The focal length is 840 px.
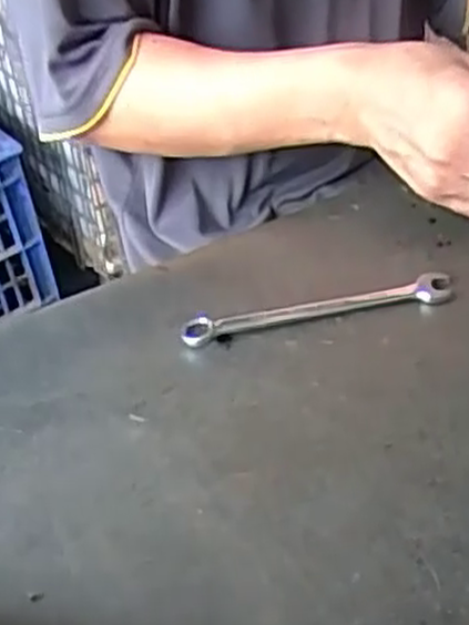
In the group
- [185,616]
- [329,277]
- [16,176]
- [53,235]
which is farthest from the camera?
[53,235]

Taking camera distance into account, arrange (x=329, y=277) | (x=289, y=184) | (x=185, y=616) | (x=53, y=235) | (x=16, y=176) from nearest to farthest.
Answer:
(x=185, y=616) → (x=329, y=277) → (x=289, y=184) → (x=16, y=176) → (x=53, y=235)

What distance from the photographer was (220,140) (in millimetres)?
622

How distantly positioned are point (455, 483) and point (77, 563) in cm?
18.3

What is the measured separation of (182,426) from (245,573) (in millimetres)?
101

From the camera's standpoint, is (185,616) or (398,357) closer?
(185,616)

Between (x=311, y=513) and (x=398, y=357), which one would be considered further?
(x=398, y=357)

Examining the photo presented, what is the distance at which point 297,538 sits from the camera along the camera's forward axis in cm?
38.2

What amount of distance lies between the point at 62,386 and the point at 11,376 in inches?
1.29

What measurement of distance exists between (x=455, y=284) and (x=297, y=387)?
0.131 metres

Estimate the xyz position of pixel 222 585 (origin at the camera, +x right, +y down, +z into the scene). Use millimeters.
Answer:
(-6, 122, 369)

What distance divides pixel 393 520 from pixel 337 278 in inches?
7.46

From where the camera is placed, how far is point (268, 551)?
379 millimetres

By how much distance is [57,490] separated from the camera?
1.382 feet

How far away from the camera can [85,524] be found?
0.402m

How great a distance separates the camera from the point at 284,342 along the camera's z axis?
1.640 feet

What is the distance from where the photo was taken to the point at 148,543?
39.0 centimetres

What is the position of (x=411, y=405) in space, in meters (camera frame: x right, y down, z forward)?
(0.095, 0.050, 0.441)

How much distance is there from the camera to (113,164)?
76.1cm

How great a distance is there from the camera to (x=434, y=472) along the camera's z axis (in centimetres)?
40.5

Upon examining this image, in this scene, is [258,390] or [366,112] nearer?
[258,390]

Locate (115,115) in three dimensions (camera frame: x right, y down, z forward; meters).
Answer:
(-0.083, -0.139, 0.639)

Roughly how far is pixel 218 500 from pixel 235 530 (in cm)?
2.1
